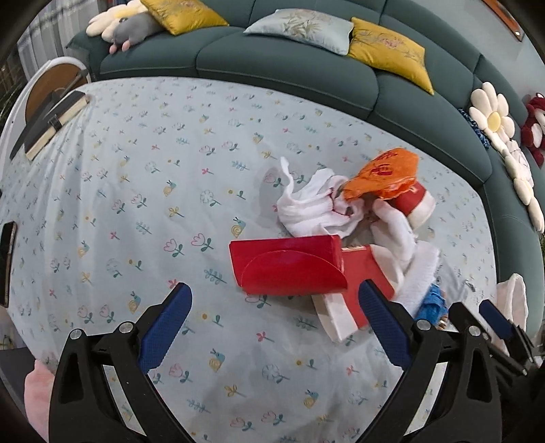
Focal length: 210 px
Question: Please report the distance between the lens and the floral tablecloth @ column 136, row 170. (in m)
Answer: approx. 0.230 m

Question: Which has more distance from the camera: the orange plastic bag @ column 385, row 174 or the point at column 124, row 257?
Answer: the orange plastic bag @ column 385, row 174

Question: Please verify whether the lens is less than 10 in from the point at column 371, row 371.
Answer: yep

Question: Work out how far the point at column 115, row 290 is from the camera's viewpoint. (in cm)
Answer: approx. 16.4 cm

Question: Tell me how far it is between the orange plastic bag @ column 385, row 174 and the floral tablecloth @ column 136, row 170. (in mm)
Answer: approx. 313 mm

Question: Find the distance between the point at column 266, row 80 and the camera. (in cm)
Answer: approx. 62.6 cm

